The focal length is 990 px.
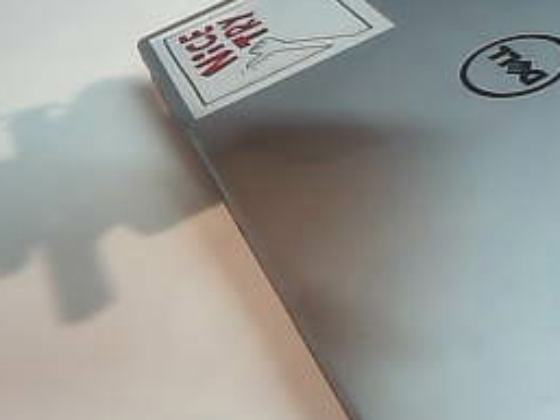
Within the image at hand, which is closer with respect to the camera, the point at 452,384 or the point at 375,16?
the point at 452,384

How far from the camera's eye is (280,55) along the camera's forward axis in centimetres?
41.1

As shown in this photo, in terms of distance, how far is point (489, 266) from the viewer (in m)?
0.28

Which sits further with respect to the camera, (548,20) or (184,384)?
(548,20)

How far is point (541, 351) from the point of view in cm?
24.7

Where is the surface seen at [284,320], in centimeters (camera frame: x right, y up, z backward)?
(0.1, -3.5, -31.6)

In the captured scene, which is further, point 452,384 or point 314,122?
point 314,122

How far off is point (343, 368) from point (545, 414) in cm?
5.5

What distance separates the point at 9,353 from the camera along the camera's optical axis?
347 mm

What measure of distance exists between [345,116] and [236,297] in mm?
78

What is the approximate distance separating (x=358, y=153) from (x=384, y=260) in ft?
0.19

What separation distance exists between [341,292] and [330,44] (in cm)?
14.9

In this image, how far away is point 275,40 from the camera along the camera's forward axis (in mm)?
423

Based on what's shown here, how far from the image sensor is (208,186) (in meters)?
0.39

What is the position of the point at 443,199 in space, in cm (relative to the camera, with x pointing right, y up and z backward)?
(5.1, 0.3, -30.5)

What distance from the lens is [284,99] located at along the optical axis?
1.256 feet

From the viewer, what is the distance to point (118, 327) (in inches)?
13.35
